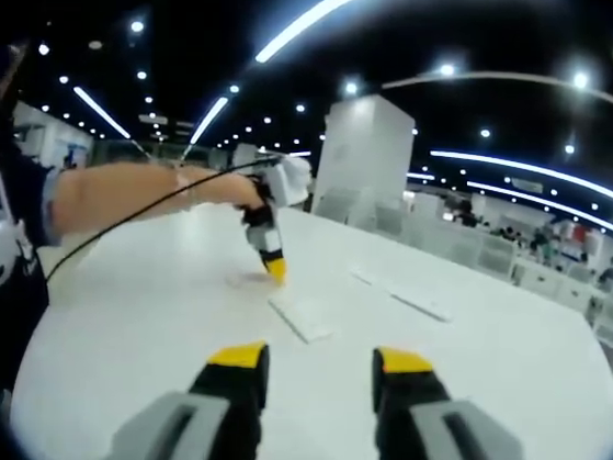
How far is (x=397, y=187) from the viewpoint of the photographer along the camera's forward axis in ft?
10.609

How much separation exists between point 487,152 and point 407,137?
2.230 metres

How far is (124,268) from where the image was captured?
31.1 centimetres

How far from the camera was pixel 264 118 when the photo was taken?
4615 millimetres

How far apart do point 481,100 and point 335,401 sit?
3.879 meters

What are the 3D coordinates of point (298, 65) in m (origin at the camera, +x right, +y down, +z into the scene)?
(-0.138, -2.336, 2.654)

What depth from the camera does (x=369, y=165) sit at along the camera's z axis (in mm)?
2925

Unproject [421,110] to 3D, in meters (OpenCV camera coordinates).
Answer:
(1.910, -2.052, 3.159)

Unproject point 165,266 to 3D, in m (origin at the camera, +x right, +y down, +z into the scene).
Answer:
(-0.261, 0.063, 0.362)

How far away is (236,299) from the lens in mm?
306

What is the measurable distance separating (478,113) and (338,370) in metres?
4.146

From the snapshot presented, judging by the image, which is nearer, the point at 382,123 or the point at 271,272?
the point at 271,272

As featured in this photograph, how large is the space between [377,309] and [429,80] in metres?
3.042

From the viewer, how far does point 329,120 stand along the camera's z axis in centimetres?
361.6

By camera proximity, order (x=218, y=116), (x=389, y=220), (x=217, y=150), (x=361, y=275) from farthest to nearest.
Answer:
(x=217, y=150)
(x=218, y=116)
(x=389, y=220)
(x=361, y=275)

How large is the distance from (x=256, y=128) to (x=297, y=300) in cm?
565.3

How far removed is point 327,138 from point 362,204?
1437 mm

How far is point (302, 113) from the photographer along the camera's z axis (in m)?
4.242

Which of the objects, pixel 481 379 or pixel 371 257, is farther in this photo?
pixel 371 257

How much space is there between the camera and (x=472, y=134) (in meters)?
3.235

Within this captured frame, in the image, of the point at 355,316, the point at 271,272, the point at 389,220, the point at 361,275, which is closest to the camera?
the point at 355,316

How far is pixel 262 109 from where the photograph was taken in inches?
165.43
